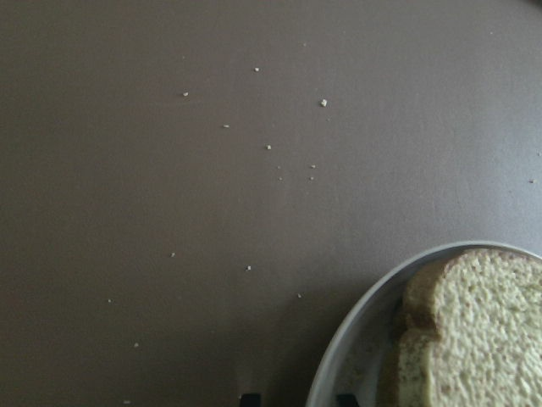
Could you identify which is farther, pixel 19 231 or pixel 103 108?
pixel 103 108

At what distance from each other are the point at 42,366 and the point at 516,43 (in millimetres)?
345

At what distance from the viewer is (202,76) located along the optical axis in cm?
19.8

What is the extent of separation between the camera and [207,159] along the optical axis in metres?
0.188

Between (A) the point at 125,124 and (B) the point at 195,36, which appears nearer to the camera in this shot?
(A) the point at 125,124

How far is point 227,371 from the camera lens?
6.61 inches

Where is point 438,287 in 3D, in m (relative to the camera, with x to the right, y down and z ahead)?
(0.066, 0.032, 0.156)

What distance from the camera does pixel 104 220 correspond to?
16.8 cm

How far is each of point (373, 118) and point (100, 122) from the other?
14.4 cm

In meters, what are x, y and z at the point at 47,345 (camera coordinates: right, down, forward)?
(-0.086, 0.054, 0.151)

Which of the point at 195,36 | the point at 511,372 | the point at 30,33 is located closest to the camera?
the point at 511,372

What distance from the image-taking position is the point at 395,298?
18.1 cm

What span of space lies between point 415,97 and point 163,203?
6.40 inches

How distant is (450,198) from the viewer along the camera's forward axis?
0.228 meters

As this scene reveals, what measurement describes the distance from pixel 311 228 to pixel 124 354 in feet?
0.327

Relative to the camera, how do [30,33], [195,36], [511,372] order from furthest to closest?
[195,36] → [30,33] → [511,372]

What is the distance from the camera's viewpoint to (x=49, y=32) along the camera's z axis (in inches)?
7.08

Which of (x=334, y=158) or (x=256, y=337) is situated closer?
(x=256, y=337)

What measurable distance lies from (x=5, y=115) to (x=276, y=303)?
14.2 centimetres

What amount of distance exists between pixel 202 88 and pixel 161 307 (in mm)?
106

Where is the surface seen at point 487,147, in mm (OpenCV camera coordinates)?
(136, -37, 248)

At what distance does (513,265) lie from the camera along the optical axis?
168 millimetres

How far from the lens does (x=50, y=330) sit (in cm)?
15.2
